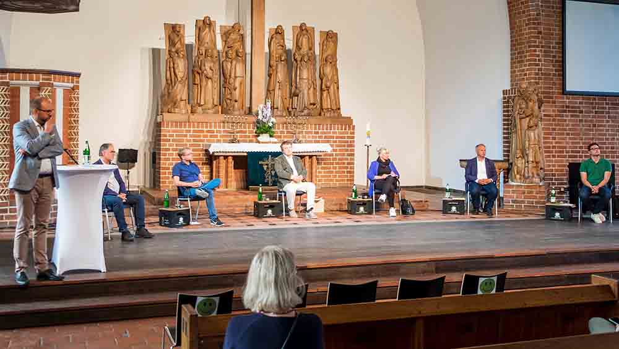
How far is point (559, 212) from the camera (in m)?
9.19
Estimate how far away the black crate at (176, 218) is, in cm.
820.3
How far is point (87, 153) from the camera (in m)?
5.94
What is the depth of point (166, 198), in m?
8.56
